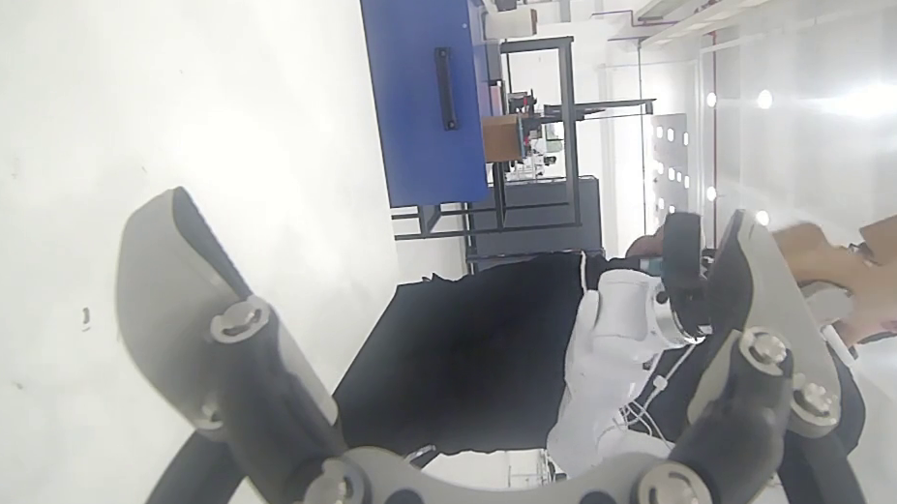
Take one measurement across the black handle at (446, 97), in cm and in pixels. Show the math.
True span ≈ 13.7 cm
Opposite edges: (442, 47), (450, 130)
Apparent span = sqrt((450 - 442)^2 + (130 - 47)^2) = 83 px
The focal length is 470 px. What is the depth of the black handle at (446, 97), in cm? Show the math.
Depth = focal length * true span / apparent span = 470 * 13.7 / 83 = 77.6 cm
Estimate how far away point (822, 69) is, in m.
5.254
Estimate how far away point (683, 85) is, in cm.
699.4
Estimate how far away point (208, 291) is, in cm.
7.8
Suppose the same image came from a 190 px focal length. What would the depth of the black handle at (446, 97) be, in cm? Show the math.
Depth = focal length * true span / apparent span = 190 * 13.7 / 83 = 31.4 cm
